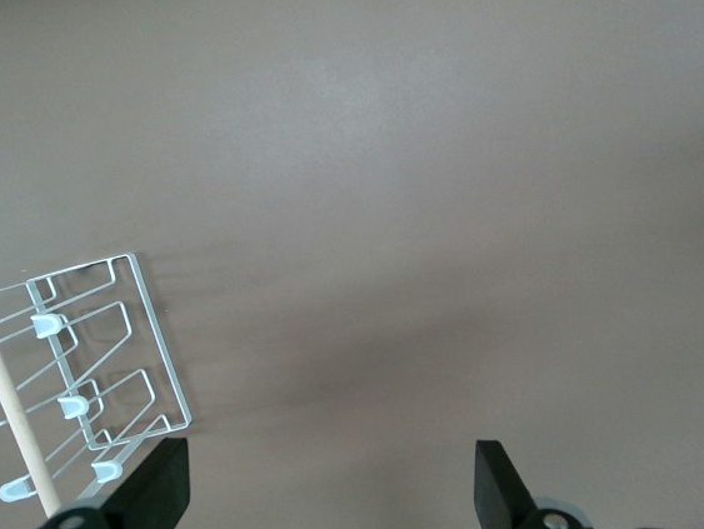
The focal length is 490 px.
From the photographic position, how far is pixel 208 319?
59.6cm

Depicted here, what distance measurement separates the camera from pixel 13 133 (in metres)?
0.56

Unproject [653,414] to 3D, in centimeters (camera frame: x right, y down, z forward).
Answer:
(38.6, 19.3, 60.5)

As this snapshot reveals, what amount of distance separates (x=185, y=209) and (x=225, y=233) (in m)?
0.05

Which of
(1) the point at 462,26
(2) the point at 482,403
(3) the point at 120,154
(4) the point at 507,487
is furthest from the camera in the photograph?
(2) the point at 482,403

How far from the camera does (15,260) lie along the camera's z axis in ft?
1.93

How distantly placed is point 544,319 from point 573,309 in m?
0.04

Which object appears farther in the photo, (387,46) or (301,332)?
(301,332)

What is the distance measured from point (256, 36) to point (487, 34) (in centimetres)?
25.2

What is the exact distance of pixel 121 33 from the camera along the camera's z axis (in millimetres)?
534

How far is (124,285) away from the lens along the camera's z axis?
590 mm

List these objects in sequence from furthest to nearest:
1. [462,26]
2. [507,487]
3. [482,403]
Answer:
[482,403]
[462,26]
[507,487]

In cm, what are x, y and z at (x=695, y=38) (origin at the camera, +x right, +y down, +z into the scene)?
(37.7, -24.8, 51.6)

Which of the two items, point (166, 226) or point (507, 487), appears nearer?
point (507, 487)

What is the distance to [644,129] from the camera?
1.762ft

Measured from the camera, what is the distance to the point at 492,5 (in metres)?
0.52

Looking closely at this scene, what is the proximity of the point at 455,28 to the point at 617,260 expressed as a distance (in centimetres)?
32.8

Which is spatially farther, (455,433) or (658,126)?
(455,433)

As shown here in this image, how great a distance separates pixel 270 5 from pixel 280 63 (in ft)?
0.20

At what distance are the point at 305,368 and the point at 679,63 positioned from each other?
1.819 ft

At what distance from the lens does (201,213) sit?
0.57 metres

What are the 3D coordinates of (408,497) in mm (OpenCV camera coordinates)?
(75, 308, 636)

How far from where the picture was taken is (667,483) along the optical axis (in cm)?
62.4
